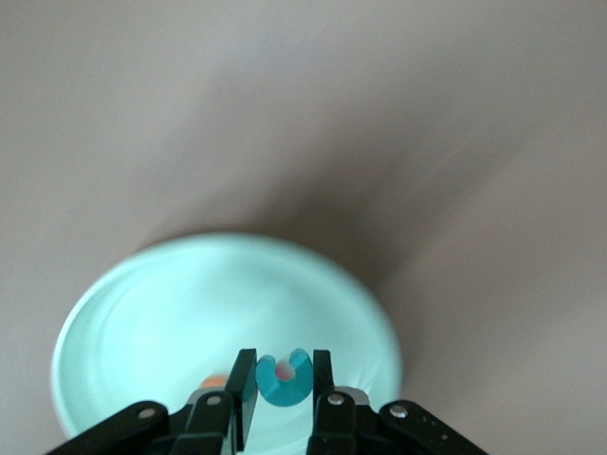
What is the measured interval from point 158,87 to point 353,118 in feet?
0.326

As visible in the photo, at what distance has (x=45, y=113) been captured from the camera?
182mm

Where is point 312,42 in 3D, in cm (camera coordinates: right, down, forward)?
(0.3, -9.3, 17.9)

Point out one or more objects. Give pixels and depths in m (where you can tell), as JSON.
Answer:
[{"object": "green plate", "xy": [179, 302], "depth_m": 0.213}, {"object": "orange letter", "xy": [214, 381]}]

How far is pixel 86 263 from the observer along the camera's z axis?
208 mm

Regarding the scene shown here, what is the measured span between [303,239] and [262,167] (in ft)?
0.155

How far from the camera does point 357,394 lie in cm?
13.4

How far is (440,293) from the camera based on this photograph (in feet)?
0.752

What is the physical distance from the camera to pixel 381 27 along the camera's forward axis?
0.586ft

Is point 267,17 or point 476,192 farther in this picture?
point 476,192

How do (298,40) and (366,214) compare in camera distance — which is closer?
(298,40)

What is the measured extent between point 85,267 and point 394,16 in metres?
0.213

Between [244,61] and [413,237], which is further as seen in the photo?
[413,237]

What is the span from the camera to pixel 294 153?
0.196m

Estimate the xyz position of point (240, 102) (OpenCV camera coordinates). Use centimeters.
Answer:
(-3.4, -6.5, 18.6)

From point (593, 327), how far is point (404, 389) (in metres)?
0.133

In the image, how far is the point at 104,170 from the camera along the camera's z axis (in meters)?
0.192

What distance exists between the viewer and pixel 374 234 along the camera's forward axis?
0.214 metres
